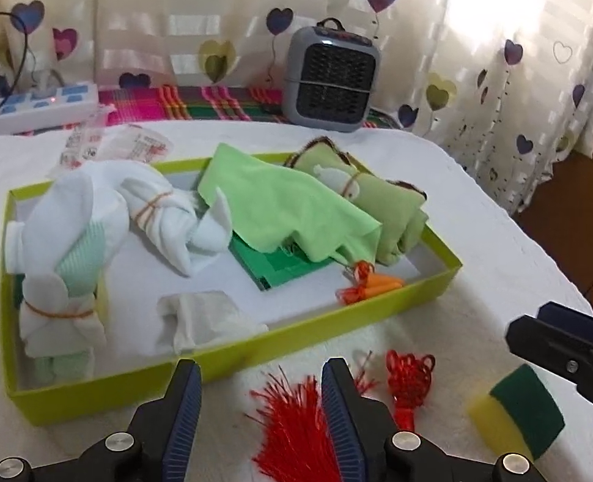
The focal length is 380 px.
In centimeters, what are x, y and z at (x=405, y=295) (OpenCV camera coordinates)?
(6.7, 3.2, 22.2)

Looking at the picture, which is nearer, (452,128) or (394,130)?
(394,130)

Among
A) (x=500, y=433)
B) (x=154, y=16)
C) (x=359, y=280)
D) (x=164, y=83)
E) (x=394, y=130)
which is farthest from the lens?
(x=394, y=130)

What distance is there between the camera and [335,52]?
41.5cm

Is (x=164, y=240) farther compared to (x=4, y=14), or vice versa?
(x=4, y=14)

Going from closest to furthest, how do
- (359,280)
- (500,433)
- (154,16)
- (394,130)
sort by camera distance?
(500,433) < (359,280) < (154,16) < (394,130)

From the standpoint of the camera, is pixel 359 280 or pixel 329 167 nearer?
pixel 359 280

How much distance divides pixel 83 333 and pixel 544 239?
113.1 cm

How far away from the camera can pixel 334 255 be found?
0.259 metres

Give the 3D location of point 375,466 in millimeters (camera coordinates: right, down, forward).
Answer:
(18, 48, 70)

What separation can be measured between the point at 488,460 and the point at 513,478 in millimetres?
155

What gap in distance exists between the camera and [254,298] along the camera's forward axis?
8.64 inches

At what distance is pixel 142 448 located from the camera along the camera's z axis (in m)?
0.070

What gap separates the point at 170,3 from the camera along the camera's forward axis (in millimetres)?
409

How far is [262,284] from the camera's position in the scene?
22.4cm

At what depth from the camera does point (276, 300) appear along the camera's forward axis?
22.3 cm

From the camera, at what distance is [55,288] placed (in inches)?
4.98

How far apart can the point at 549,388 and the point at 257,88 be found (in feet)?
1.771

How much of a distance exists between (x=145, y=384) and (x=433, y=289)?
19.1 cm

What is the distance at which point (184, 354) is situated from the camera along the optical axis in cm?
14.8

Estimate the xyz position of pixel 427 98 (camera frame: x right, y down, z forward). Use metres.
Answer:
(0.265, -0.287, 0.690)

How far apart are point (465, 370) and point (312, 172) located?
0.179 m

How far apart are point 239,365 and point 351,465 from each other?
0.357 ft
